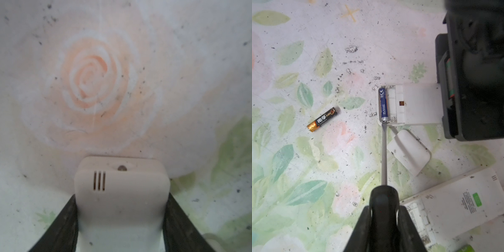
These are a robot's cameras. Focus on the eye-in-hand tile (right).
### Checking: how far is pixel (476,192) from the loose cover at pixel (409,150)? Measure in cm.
9 centimeters

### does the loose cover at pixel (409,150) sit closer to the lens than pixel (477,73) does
no

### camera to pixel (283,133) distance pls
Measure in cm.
20 centimeters

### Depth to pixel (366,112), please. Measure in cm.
20 centimeters

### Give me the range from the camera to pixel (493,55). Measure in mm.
68 millimeters

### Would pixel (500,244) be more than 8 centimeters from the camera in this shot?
yes

